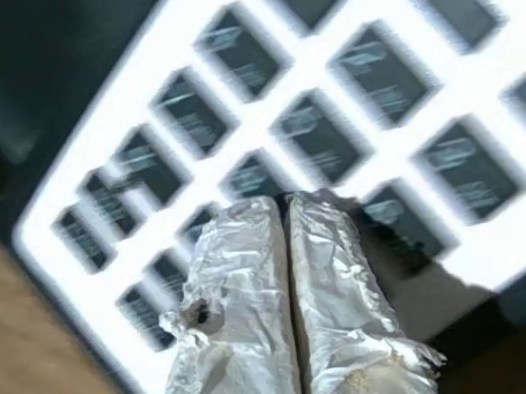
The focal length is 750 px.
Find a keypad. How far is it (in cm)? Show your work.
Location: (376, 81)
Opposite edges: (353, 43), (412, 108)
Apparent size = √((412 - 353)² + (108 - 43)²) = 88 px
Real size ≈ 1.3 cm
Depth = focal length × real size / apparent size = 750 × 1.3 / 88 = 11.1 cm
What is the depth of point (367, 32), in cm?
10.8
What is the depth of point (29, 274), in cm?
16.8
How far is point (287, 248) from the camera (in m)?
0.115
